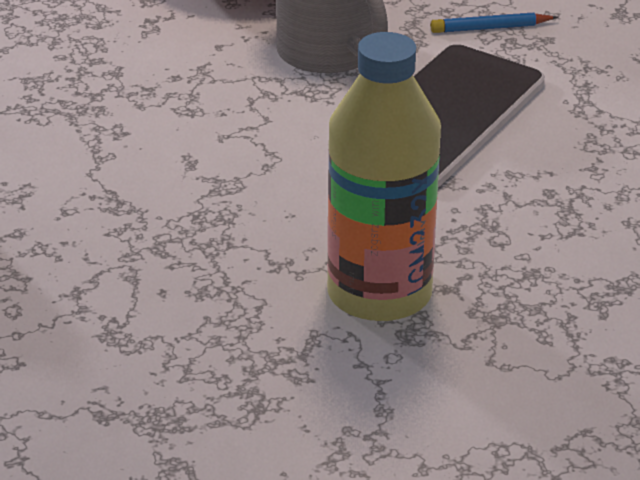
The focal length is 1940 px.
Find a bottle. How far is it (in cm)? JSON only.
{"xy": [382, 186], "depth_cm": 102.1}
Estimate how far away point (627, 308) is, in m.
1.086
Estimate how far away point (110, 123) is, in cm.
123.3
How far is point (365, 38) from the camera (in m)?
1.011
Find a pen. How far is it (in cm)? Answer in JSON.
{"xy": [488, 22], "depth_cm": 132.3}
